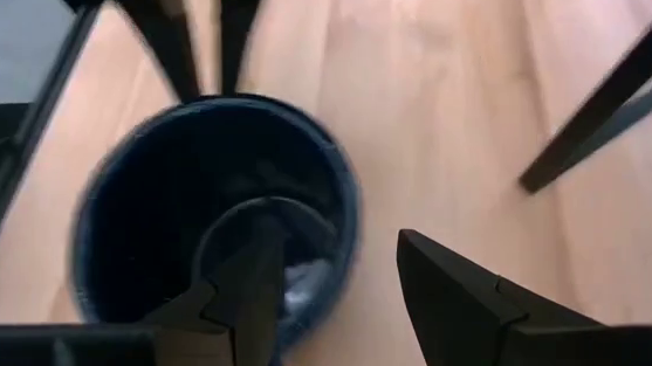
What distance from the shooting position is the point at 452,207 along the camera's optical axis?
0.212 metres

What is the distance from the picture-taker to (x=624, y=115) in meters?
0.227

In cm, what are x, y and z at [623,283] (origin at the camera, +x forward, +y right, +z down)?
(18.9, 14.4, 4.9)

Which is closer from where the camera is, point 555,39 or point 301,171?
point 301,171

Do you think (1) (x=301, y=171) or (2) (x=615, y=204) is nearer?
(1) (x=301, y=171)

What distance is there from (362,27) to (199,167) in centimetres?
16.9

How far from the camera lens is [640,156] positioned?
0.708ft

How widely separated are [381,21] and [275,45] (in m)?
0.078

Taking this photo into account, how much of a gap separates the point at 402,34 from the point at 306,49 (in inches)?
2.69

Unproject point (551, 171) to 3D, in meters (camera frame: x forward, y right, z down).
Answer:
(0.188, 0.110, -0.006)

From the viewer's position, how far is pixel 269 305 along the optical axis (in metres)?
0.087

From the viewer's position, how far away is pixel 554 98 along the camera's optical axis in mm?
236

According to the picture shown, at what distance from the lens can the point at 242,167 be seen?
18.2 centimetres

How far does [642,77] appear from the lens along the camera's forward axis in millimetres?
126

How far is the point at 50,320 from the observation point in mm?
203

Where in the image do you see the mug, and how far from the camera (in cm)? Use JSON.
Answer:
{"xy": [173, 200], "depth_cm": 17.3}

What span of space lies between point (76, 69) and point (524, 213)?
0.325m

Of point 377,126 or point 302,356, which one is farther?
point 377,126
